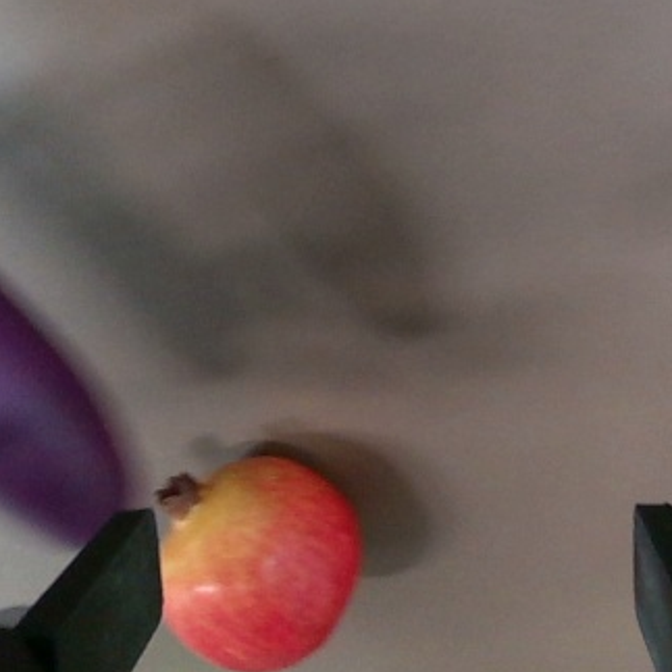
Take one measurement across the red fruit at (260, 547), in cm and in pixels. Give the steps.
Physical size ≈ 7.3 cm
Endpoints: (257, 456), (264, 670)
Size in pixels = √((264 − 257)² + (670 − 456)²) = 214 px
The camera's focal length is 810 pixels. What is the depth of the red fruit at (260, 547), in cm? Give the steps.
Depth = focal length × physical size ÷ size in pixels = 810 × 7.3 ÷ 214 = 27.6 cm
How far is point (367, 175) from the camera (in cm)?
26.5
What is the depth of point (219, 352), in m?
0.31
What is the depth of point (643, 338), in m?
0.26
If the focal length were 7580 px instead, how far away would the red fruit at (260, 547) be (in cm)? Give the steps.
Depth = focal length × physical size ÷ size in pixels = 7580 × 7.3 ÷ 214 = 258.6 cm
